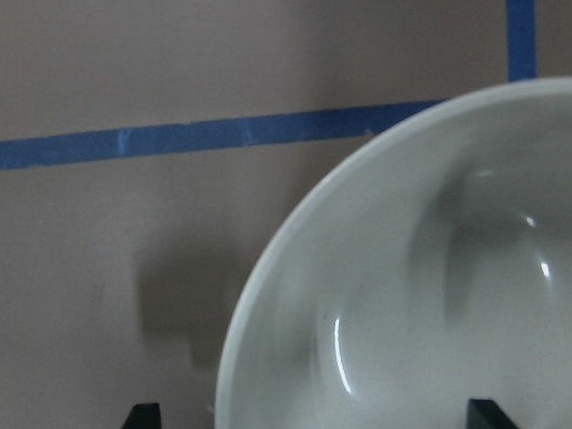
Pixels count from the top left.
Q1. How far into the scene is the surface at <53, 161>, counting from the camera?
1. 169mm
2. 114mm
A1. 1

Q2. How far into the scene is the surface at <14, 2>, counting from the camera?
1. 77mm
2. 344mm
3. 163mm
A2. 3

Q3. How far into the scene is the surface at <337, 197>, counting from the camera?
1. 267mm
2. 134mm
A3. 2

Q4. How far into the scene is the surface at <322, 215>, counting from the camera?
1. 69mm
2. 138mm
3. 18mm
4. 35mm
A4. 2

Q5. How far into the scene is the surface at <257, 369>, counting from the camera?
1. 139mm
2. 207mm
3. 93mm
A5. 1

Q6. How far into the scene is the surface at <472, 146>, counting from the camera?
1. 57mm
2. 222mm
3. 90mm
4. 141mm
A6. 4

